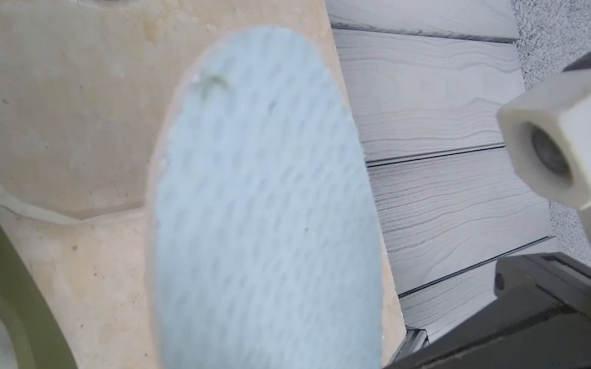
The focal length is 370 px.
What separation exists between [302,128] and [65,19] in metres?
0.235

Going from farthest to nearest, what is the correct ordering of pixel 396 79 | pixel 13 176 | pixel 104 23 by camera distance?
pixel 396 79, pixel 104 23, pixel 13 176

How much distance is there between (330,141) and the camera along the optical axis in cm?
10.9

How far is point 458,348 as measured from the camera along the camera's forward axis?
0.451ft

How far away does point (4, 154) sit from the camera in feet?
0.633

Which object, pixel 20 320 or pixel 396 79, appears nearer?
pixel 20 320

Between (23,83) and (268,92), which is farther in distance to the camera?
(23,83)

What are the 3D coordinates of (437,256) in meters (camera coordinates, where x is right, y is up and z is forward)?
(0.228, -0.115, 0.655)

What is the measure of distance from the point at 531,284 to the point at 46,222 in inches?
9.54

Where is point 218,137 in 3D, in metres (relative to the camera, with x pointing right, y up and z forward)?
(-0.015, 0.008, 0.071)

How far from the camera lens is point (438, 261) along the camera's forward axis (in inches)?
25.81

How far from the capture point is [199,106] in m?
0.068

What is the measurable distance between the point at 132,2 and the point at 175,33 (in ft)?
0.140

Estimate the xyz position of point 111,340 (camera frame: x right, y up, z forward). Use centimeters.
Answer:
(-12.0, -9.5, 21.9)

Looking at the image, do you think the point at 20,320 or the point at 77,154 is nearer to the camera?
the point at 20,320

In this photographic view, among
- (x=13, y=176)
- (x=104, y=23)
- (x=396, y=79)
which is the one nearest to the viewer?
(x=13, y=176)

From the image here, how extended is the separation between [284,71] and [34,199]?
0.192 m

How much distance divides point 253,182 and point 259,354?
38mm

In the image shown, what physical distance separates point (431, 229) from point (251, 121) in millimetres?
622

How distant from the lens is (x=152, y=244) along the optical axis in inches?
2.42

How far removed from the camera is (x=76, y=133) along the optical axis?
0.232 metres

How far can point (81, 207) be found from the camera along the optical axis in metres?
0.224

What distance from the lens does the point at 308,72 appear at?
0.315ft
